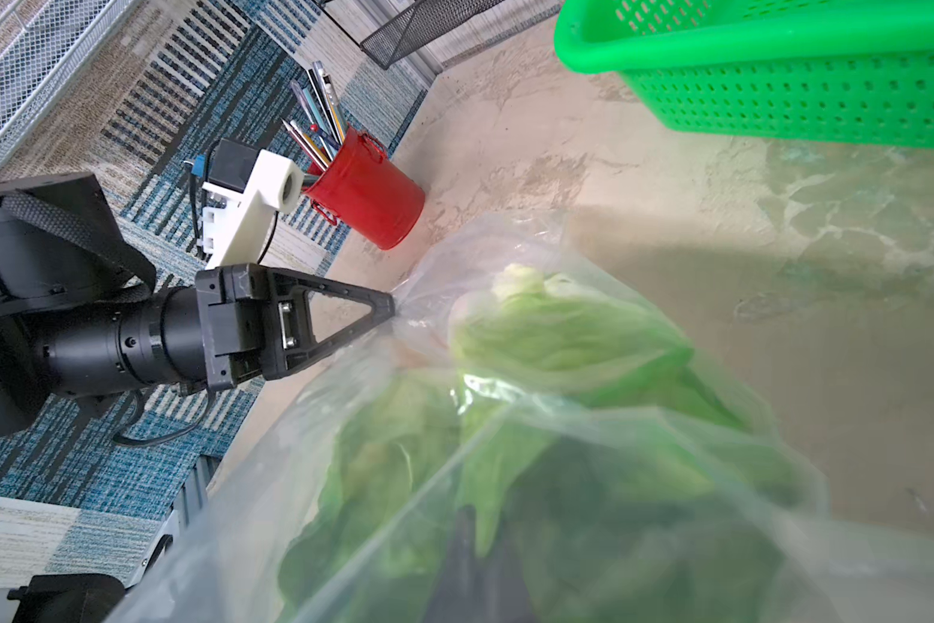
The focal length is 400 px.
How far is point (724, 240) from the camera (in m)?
0.229
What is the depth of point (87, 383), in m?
0.249
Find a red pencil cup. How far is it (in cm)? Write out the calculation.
Location: (362, 188)
Edge pixels: (330, 164), (414, 224)
Apparent span = √((414 − 330)² + (224 − 164)²) = 103 px
Real span ≈ 11.2 cm
Distance = focal length × real span / apparent span = 400 × 11.2 / 103 = 43.5 cm
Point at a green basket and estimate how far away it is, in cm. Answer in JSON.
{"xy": [853, 44], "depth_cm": 13.3}
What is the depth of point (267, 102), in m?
0.620
